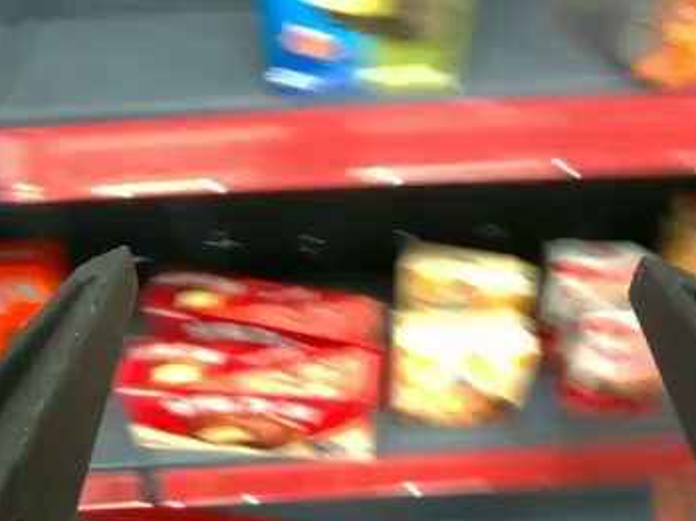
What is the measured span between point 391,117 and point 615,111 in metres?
0.130

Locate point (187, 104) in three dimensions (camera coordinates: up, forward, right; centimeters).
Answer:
(8.3, 35.1, -8.6)

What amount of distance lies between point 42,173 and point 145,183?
0.182 ft

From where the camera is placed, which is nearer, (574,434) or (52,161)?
(52,161)

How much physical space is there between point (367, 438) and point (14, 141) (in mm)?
449

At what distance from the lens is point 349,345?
2.028 feet

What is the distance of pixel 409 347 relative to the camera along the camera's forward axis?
2.011 feet

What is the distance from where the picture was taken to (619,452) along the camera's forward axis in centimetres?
65.9

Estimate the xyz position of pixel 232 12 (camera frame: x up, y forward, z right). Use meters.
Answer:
(0.155, 0.414, -0.072)

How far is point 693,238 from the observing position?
604mm

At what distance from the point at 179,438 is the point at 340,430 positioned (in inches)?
6.40

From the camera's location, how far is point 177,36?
39.8 centimetres

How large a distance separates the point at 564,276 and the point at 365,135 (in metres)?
0.336

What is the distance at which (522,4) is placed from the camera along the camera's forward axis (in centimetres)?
40.7

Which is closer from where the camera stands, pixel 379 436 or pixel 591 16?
pixel 591 16

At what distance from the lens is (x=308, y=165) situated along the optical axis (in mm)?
375

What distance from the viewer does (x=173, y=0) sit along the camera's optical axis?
1.400 ft

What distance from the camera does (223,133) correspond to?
0.358 metres

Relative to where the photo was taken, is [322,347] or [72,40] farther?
[322,347]

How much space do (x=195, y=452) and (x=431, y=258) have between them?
310 millimetres

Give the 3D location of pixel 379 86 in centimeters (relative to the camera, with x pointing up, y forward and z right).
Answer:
(9.4, 35.8, 1.7)
